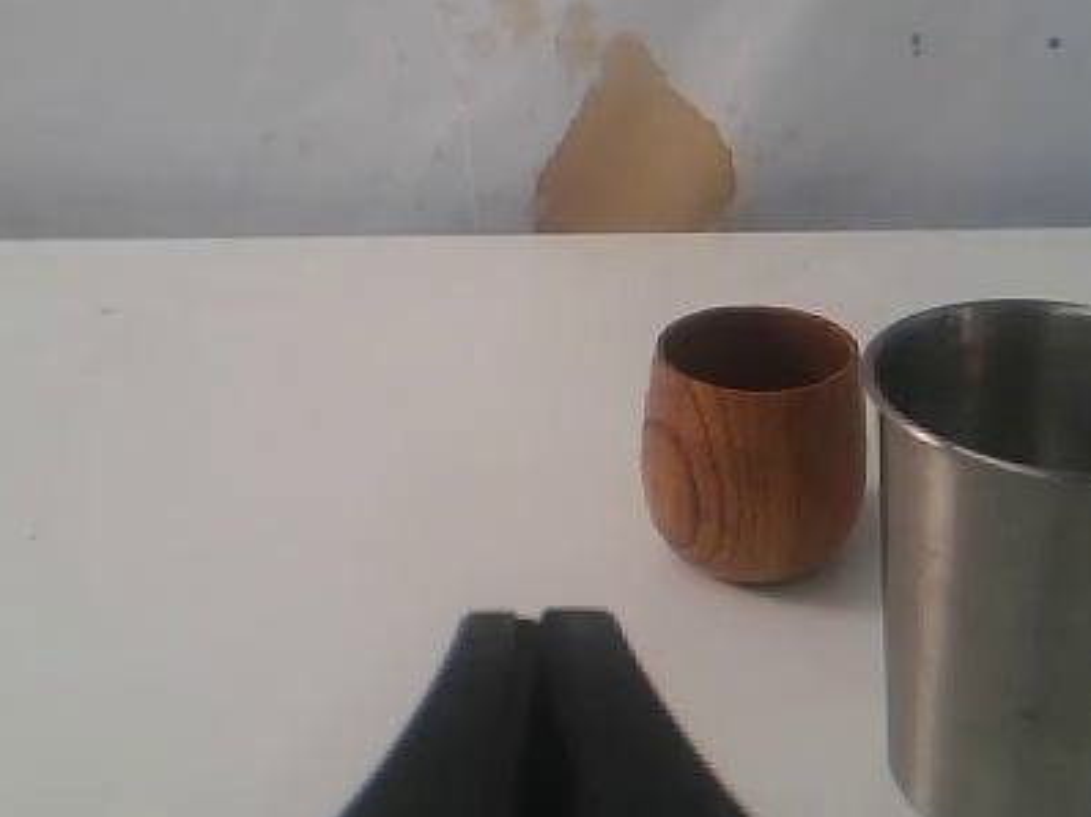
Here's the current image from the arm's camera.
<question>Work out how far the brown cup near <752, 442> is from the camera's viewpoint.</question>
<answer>about 40.6 cm</answer>
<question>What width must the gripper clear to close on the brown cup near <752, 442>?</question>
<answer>about 6.8 cm</answer>
